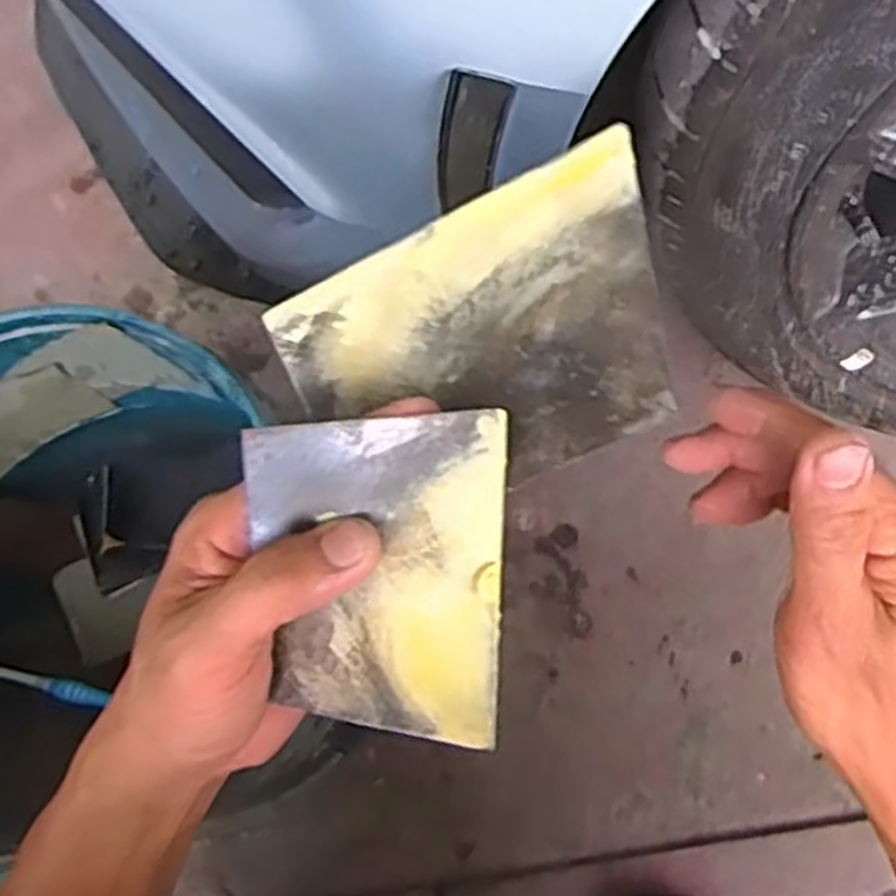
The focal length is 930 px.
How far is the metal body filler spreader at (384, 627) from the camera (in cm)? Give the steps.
Endpoints: (439, 411), (441, 743)
True span: about 11.3 cm
Span in pixels = sqrt((441 - 439)^2 + (743 - 411)^2) = 332 px
Depth = focal length * true span / span in pixels = 930 * 11.3 / 332 = 31.7 cm
